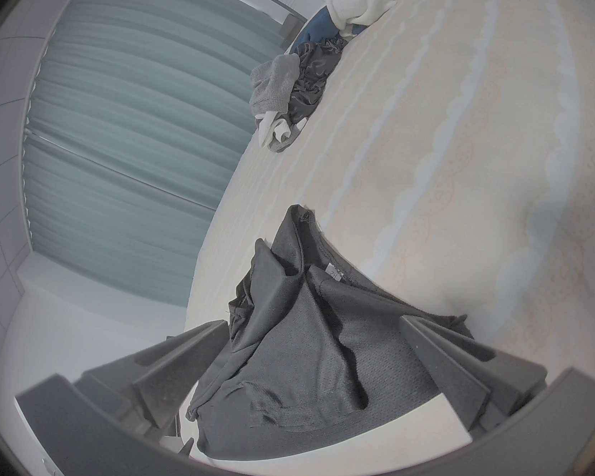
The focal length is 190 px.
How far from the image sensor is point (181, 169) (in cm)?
142.9

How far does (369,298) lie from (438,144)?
112 mm

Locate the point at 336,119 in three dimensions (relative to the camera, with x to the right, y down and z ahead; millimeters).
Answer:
(53, -164, 226)

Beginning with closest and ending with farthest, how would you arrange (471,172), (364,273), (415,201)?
1. (471,172)
2. (415,201)
3. (364,273)

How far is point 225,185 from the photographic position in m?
1.607

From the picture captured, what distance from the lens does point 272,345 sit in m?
0.173

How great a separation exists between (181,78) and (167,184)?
0.914 metres

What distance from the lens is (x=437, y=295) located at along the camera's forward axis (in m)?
0.079

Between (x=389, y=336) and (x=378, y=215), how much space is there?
82mm

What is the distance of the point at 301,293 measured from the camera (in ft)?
0.501

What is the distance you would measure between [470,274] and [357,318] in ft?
0.234

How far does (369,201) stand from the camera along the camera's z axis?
0.140 meters

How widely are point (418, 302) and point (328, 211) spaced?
0.391ft

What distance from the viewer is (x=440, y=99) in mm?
97

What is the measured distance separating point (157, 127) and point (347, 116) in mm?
1723

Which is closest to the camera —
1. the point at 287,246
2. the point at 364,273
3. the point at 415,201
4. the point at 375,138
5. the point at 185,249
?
the point at 415,201

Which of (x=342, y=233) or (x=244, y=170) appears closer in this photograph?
(x=342, y=233)

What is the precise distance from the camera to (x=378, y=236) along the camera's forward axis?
0.124 meters

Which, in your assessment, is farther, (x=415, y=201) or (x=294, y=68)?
(x=294, y=68)

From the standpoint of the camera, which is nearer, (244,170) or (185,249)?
(244,170)

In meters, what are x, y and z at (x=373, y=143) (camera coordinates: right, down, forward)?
(0.071, -0.088, 0.152)

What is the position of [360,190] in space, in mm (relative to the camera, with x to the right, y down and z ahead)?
(55, -41, 151)

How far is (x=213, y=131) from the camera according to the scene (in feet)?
4.362
